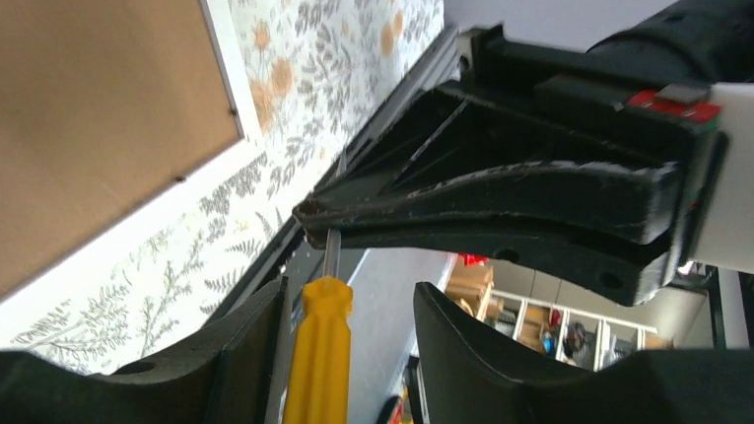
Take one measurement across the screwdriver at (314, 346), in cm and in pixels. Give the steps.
Physical size ~ 1.5 cm
Opposite edges: (295, 345), (350, 349)
Apparent size = sqrt((350 - 295)**2 + (349 - 345)**2) = 55 px
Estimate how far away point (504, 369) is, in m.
0.070
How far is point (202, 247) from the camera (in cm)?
30.8
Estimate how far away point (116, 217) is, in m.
0.221
